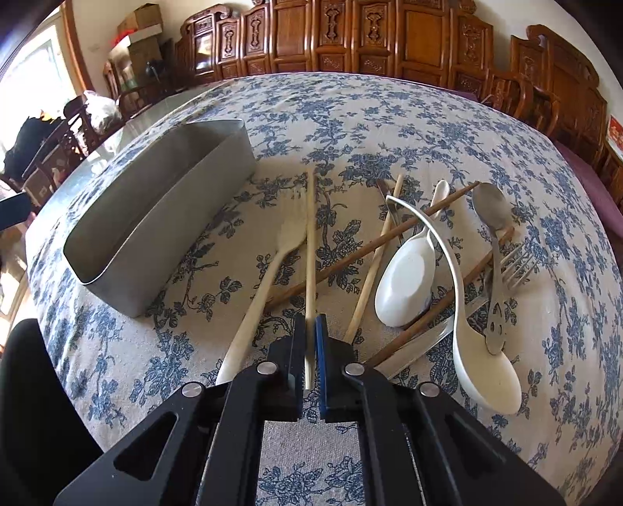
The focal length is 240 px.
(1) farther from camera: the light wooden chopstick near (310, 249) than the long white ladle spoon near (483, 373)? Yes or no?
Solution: Yes.
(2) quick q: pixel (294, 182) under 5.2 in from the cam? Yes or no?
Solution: No.
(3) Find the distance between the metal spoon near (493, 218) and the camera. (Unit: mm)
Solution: Its depth is about 167 mm.
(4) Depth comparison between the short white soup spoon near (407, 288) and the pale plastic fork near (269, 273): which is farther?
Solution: The pale plastic fork sits farther back.
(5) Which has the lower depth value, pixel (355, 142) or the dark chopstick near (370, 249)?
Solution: The dark chopstick near (370, 249) is closest.
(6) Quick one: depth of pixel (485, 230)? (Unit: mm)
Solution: Somewhere near 168 mm.
